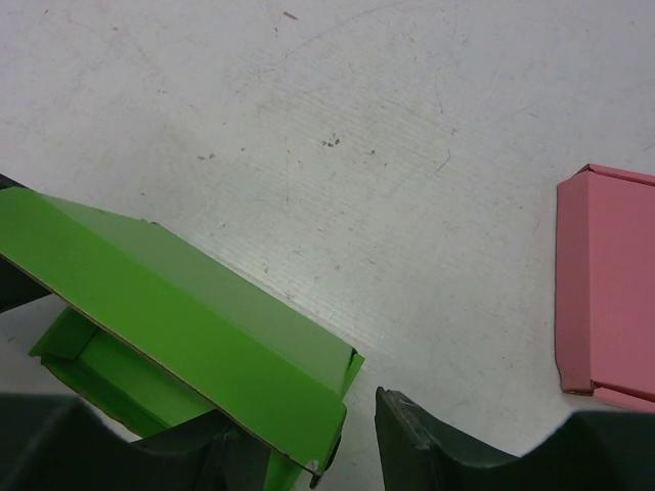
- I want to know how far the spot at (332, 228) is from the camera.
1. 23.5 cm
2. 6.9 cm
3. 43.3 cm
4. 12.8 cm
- 1
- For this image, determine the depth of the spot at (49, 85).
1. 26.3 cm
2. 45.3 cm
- 1
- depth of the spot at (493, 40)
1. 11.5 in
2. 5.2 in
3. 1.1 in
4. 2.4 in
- 1
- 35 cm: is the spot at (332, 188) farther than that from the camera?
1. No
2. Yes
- 1
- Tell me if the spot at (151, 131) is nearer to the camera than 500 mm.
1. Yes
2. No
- 1
